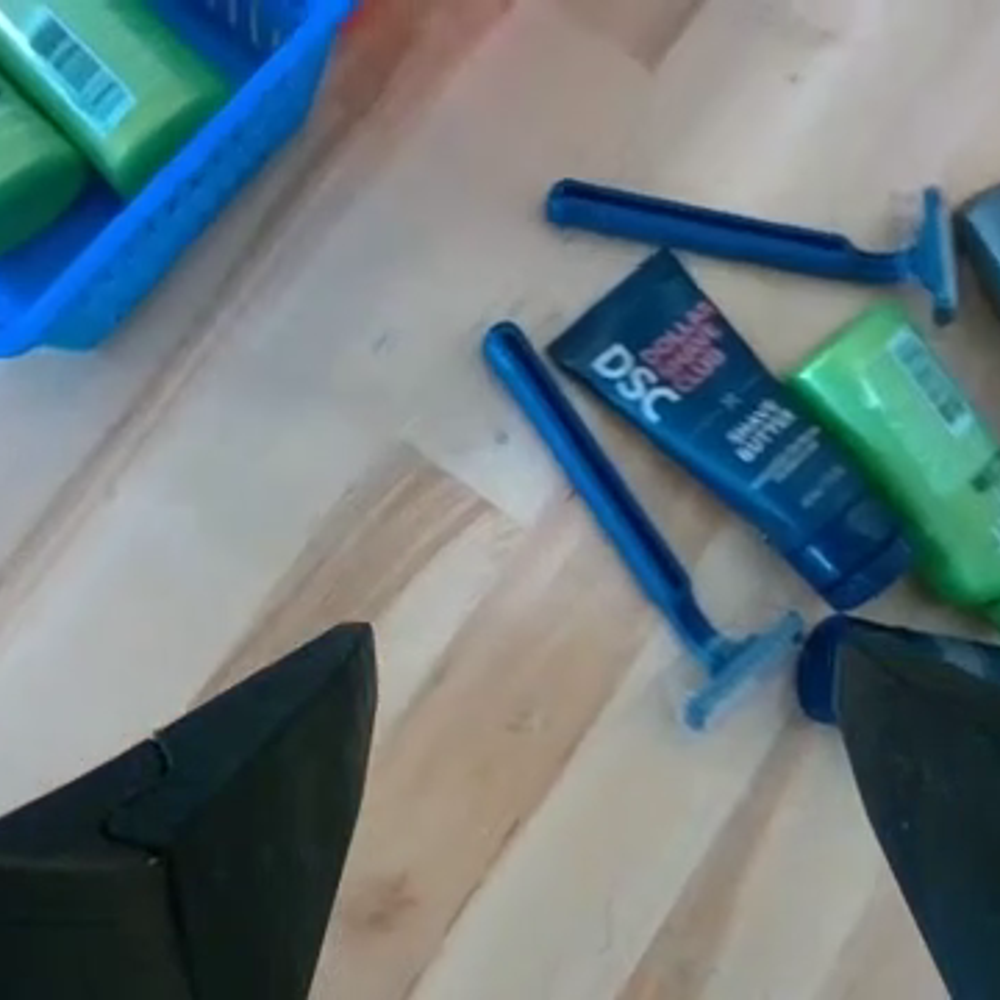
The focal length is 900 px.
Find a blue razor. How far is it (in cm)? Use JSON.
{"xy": [584, 206], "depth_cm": 24.1}
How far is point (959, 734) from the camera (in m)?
0.081
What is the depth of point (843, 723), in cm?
10.6
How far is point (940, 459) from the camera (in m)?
0.229
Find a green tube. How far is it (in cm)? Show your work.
Location: (873, 384)
Edge pixels: (904, 515), (999, 447)
Size in the image = sqrt((999 - 904)^2 + (515 - 447)^2) = 117 px
Physical size: about 3.1 cm
Distance = focal length * physical size / size in the image = 900 * 3.1 / 117 = 23.8 cm
